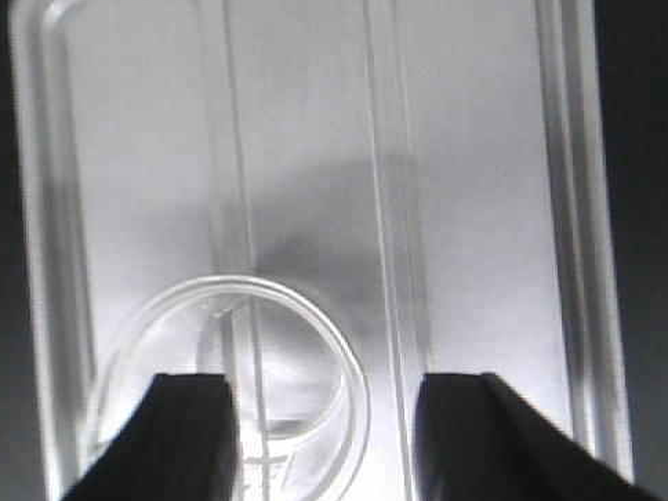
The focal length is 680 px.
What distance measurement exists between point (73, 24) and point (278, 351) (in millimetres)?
105

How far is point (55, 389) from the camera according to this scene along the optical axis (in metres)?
0.18

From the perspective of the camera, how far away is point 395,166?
181 mm

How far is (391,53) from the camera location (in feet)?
0.60

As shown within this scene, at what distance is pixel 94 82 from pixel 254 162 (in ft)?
0.16

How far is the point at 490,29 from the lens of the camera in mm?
183

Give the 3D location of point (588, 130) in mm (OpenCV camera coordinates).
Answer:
(66, -31, 181)

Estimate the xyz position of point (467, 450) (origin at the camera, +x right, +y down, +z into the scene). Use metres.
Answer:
(0.018, 0.027, 0.092)

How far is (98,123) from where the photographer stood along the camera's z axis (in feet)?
0.60

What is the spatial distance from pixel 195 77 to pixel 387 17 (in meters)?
0.05

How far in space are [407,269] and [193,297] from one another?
0.06m

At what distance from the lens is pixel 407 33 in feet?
0.60

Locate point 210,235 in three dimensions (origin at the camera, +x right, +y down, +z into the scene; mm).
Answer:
(-33, -4, 181)

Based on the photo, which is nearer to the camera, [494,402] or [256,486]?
[494,402]

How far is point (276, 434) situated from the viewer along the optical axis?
179 millimetres

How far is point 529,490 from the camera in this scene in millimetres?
83

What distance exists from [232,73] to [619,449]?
0.460ft

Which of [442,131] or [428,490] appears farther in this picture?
[442,131]

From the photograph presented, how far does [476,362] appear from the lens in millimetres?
180
